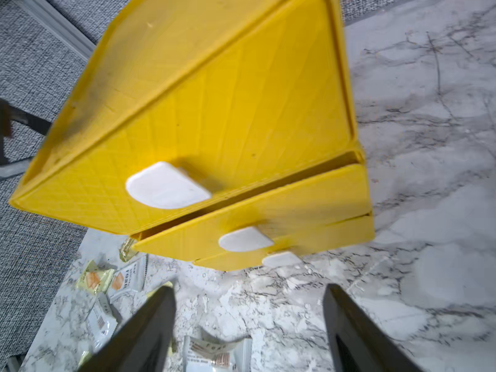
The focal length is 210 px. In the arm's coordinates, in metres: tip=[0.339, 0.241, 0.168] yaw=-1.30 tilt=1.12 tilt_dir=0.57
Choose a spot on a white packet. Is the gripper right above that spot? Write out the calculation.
White packet: pixel (207, 357)
Going straight down, the gripper lands at: (329, 314)
Gap right in the picture: about -0.134 m
Gap up in the picture: about -0.038 m
Picture right, in the arm's axes = (cos(yaw), sin(yaw)) = (cos(-1.30), sin(-1.30)) = (0.267, -0.964)
Picture up, in the arm's axes = (-sin(yaw), cos(yaw)) = (0.964, 0.267)
Move = gap right * picture right + gap up * picture up = -0.134 * (0.267, -0.964) + (-0.038) * (0.964, 0.267) = (-0.072, 0.119) m
New position = tip + move = (0.339, 0.241) + (-0.072, 0.119) = (0.267, 0.360) m
Length of the move = sqrt((-0.072)^2 + 0.119^2) = 0.139 m
Lined up (within 0.02 m)? 0.139 >= 0.02, so no
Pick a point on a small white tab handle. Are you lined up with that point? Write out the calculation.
Small white tab handle: pixel (246, 239)
Going straight down, the gripper lands at: (329, 314)
Gap right in the picture: about -0.028 m
Gap up in the picture: about 0.043 m
Picture right, in the arm's axes = (cos(yaw), sin(yaw)) = (cos(-1.30), sin(-1.30)) = (0.267, -0.964)
Picture up, in the arm's axes = (-sin(yaw), cos(yaw)) = (0.964, 0.267)
Move = gap right * picture right + gap up * picture up = -0.028 * (0.267, -0.964) + 0.043 * (0.964, 0.267) = (0.034, 0.038) m
New position = tip + move = (0.339, 0.241) + (0.034, 0.038) = (0.373, 0.279) m
Length of the move = sqrt(0.034^2 + 0.038^2) = 0.051 m
Lined up (within 0.02 m)? 0.051 >= 0.02, so no
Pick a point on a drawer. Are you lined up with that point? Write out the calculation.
Drawer: pixel (329, 198)
Going straight down, the gripper lands at: (329, 314)
Gap right in the picture: about 0.039 m
Gap up in the picture: about 0.055 m
Picture right, in the arm's axes = (cos(yaw), sin(yaw)) = (cos(-1.30), sin(-1.30)) = (0.267, -0.964)
Picture up, in the arm's axes = (-sin(yaw), cos(yaw)) = (0.964, 0.267)
Move = gap right * picture right + gap up * picture up = 0.039 * (0.267, -0.964) + 0.055 * (0.964, 0.267) = (0.063, -0.023) m
New position = tip + move = (0.339, 0.241) + (0.063, -0.023) = (0.402, 0.218) m
Length of the move = sqrt(0.063^2 + (-0.023)^2) = 0.067 m
Lined up (within 0.02 m)? 0.067 >= 0.02, so no
